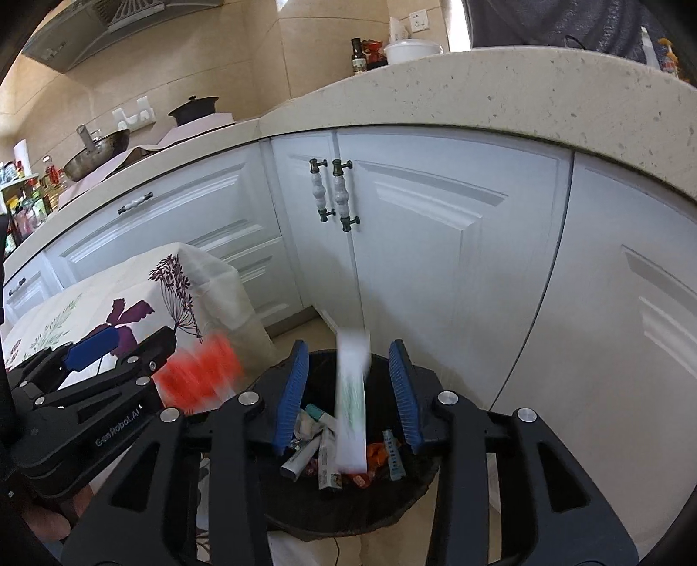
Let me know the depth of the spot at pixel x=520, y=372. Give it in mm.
The camera is 238 millimeters from the spot at pixel x=520, y=372.
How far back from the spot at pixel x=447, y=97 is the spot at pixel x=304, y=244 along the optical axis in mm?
Approximately 604 millimeters.
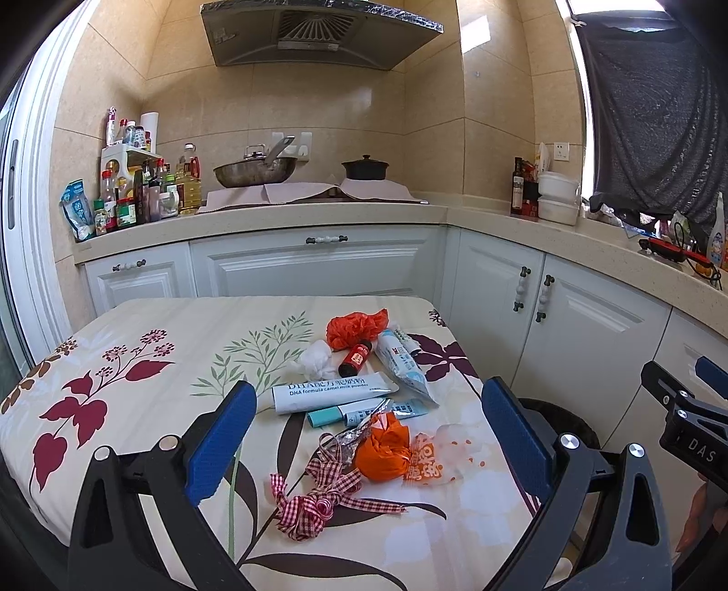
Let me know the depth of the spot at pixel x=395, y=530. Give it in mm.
The camera is 152 millimeters from the spot at pixel x=395, y=530.
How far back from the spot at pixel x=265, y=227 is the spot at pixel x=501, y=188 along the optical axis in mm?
Approximately 311 millimeters.
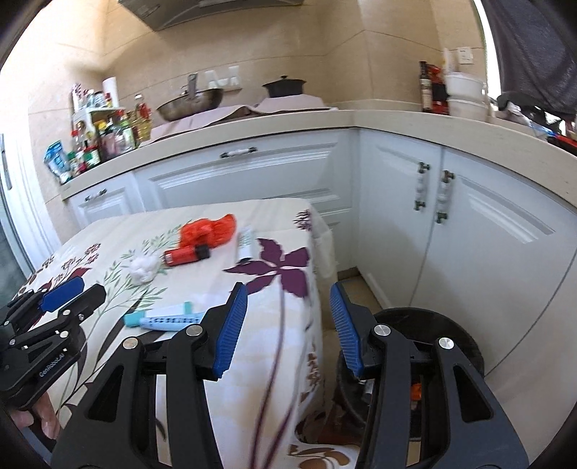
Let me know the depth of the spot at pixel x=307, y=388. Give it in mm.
The camera is 156 millimeters from the spot at pixel x=307, y=388.
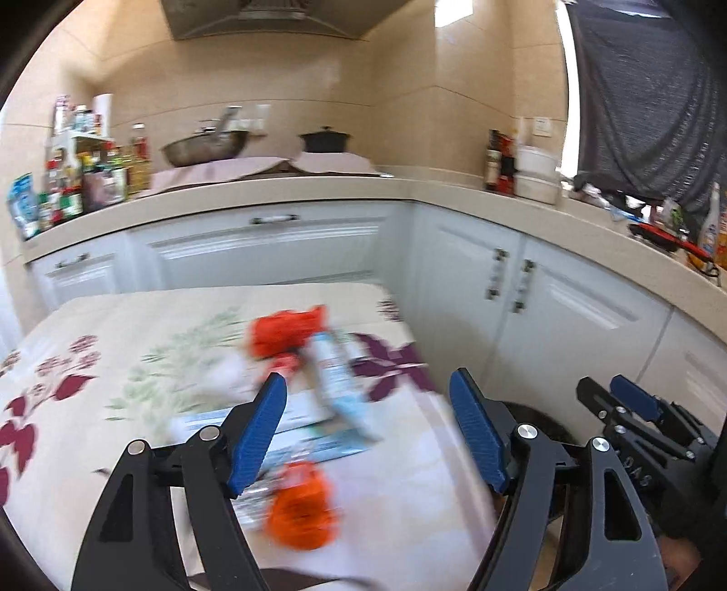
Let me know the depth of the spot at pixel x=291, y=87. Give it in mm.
The camera is 922 millimeters from the spot at pixel x=291, y=87.
